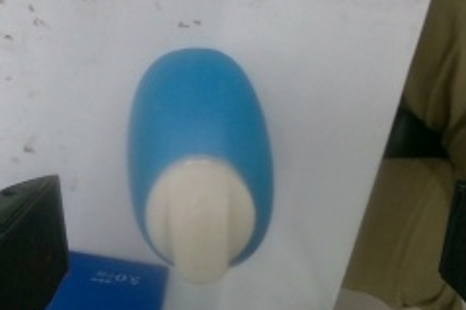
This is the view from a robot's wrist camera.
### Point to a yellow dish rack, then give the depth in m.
I don't see a yellow dish rack.

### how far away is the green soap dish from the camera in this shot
This photo doesn't show any green soap dish.

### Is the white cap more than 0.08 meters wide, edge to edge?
No.

